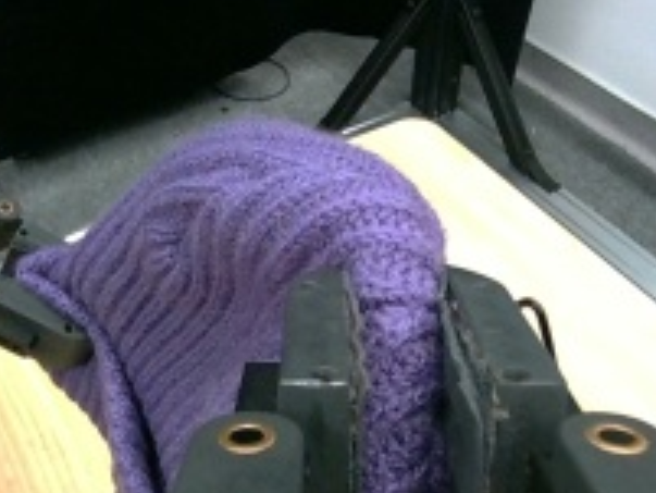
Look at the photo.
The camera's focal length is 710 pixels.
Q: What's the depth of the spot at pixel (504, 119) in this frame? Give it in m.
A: 1.416 meters
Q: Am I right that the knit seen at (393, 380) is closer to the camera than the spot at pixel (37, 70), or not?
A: Yes
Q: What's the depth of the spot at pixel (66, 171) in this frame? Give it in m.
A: 1.541 meters
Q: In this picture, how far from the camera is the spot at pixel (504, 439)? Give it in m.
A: 0.075 meters
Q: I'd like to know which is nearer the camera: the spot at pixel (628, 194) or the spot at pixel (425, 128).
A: The spot at pixel (425, 128)
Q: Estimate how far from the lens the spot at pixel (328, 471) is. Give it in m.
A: 0.076 meters
